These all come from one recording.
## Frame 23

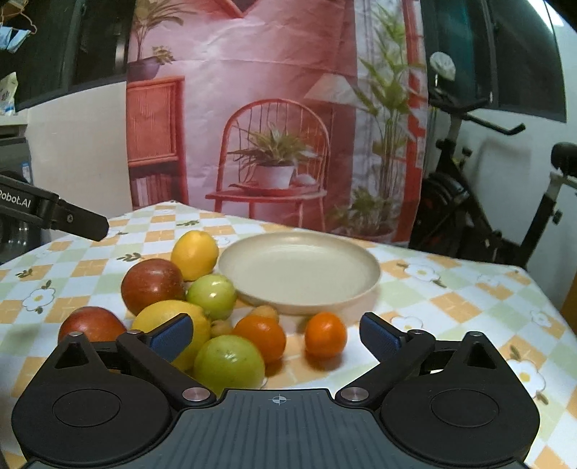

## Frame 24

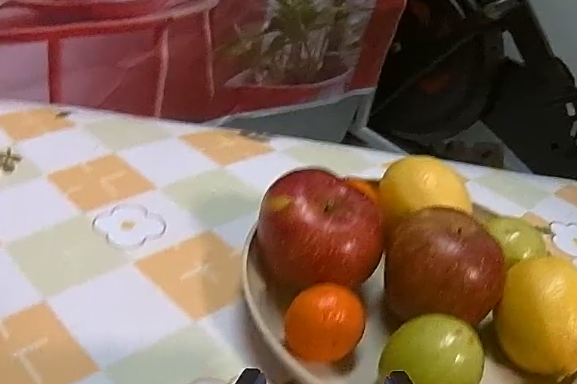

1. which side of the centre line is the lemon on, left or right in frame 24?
right
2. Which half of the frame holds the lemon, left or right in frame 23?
left
